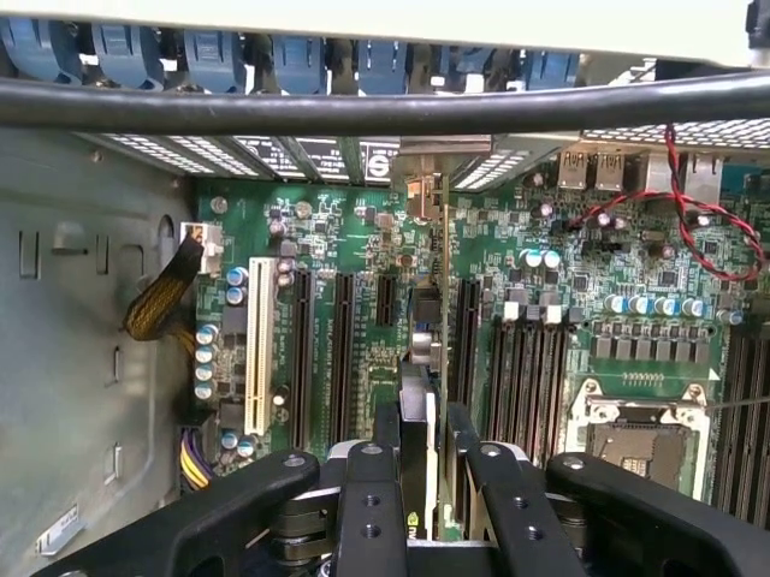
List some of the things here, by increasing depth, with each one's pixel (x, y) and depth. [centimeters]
blue plastic clip: [42, 49], 10.7 cm
blue plastic clip: [129, 55], 10.8 cm
blue plastic clip: [214, 59], 10.9 cm
blue plastic clip: [298, 63], 11.0 cm
blue plastic clip: [543, 70], 11.0 cm
blue plastic clip: [381, 70], 11.1 cm
black cable: [149, 316], 17.0 cm
green motherboard: [610, 340], 23.6 cm

